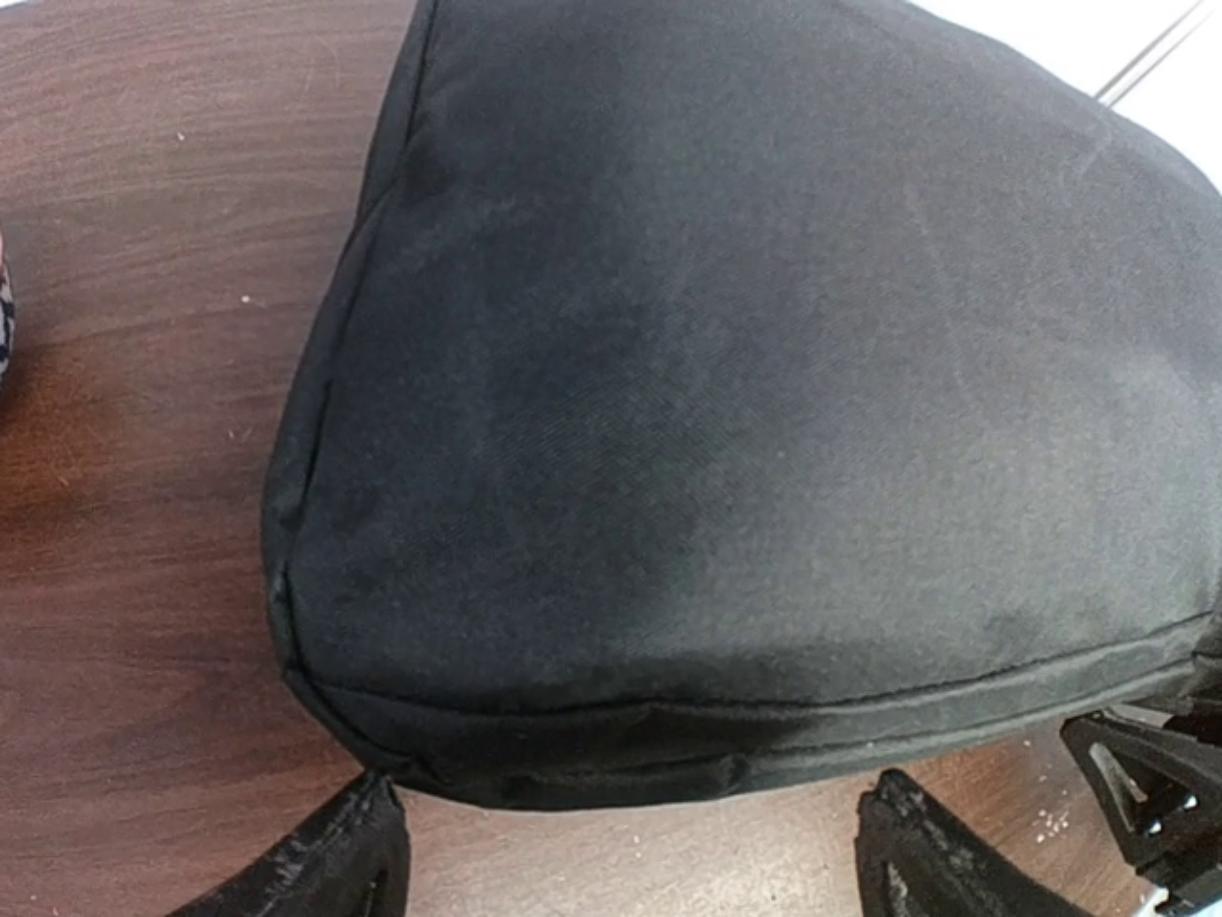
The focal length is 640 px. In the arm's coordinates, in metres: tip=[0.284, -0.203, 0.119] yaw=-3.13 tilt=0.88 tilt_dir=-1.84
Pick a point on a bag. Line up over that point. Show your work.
Bag: pixel (753, 415)
Going straight down, the gripper lands at: (607, 802)
Gap right in the image ≈ 0.009 m
Gap up in the image ≈ 0.057 m
Image right, in the arm's axes = (cos(yaw), sin(yaw)) = (cos(-3.13), sin(-3.13)) = (-1.000, -0.012)
Image up, in the arm's axes = (-sin(yaw), cos(yaw)) = (0.012, -1.000)
Move = gap right × image right + gap up × image up = 0.009 × (-1.000, -0.012) + 0.057 × (0.012, -1.000) = (-0.008, -0.057) m
New position = tip + move = (0.284, -0.203) + (-0.008, -0.057) = (0.276, -0.260) m
Distance to move = √((-0.008)² + (-0.057)²) = 0.058 m
Lined up to begin with (within 0.02 m)? 0.058 ≥ 0.02, so no
